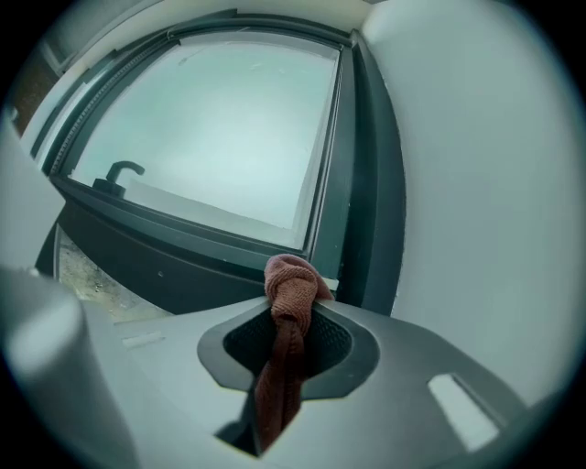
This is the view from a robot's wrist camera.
Say which is nearer to the lens: the surface at 346,206 or the reddish-brown cloth at 293,285.
reddish-brown cloth at 293,285
What distance separates the surface at 332,158 from the camera? Give it in metres. Digits only.
0.15
Given the surface at 273,208 and the surface at 366,165, return the one farther from the camera.
surface at 273,208
